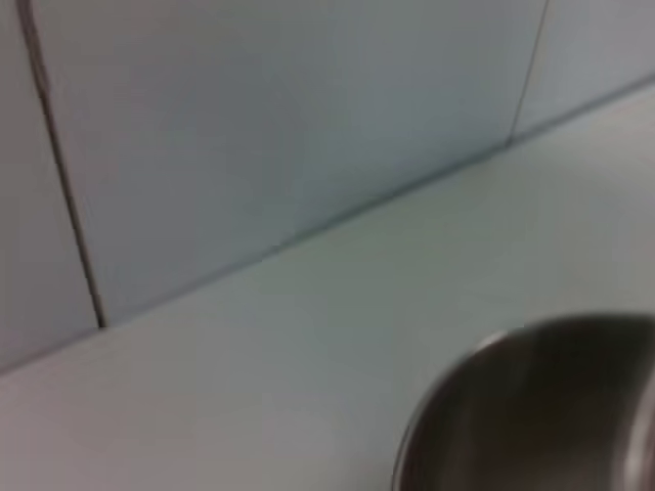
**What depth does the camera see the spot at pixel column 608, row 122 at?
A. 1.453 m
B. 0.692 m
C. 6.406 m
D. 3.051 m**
B

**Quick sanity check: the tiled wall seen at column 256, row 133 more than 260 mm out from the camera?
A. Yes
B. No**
A

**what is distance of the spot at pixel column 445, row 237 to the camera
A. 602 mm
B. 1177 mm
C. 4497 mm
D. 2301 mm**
A

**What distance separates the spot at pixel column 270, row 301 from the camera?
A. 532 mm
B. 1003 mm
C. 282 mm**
A

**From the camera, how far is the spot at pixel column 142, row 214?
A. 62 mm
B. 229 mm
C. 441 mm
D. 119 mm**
C

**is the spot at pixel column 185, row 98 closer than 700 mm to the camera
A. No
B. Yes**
B

